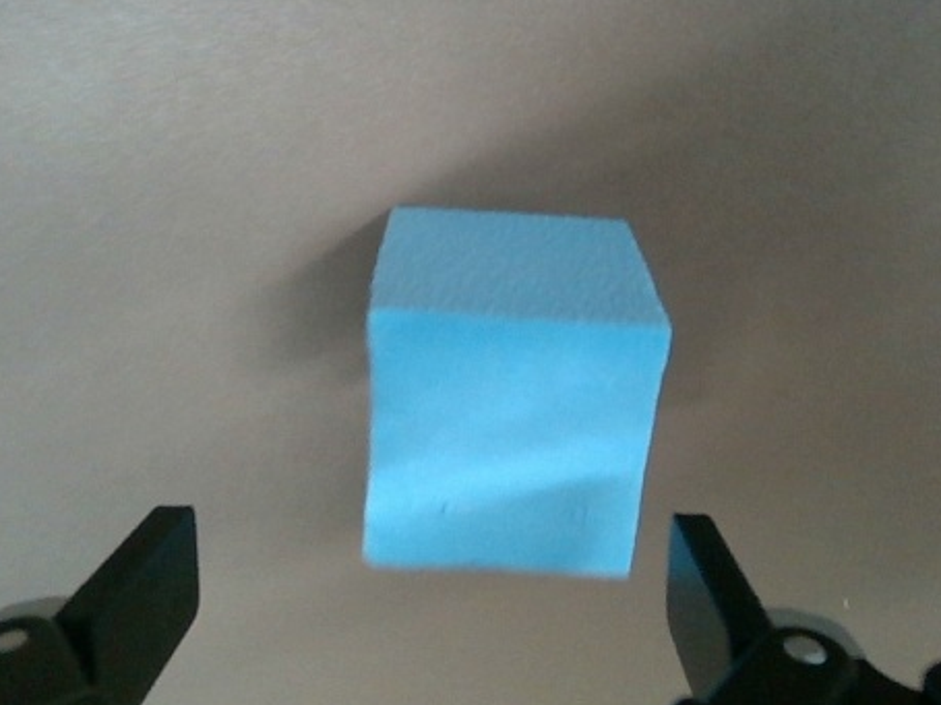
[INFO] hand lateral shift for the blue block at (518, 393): right by 0.017 m
